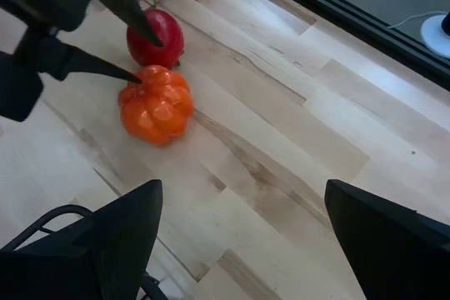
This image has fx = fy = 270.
1. Suppose the image is mirrored across its horizontal midline. Is the orange pumpkin at (155, 101) then right or left of centre?
[A] right [B] left
B
2. To keep clear of the orange pumpkin at (155, 101), should the operator jog the gripper to the right or left, as seen in the camera image?
[A] left [B] right
B
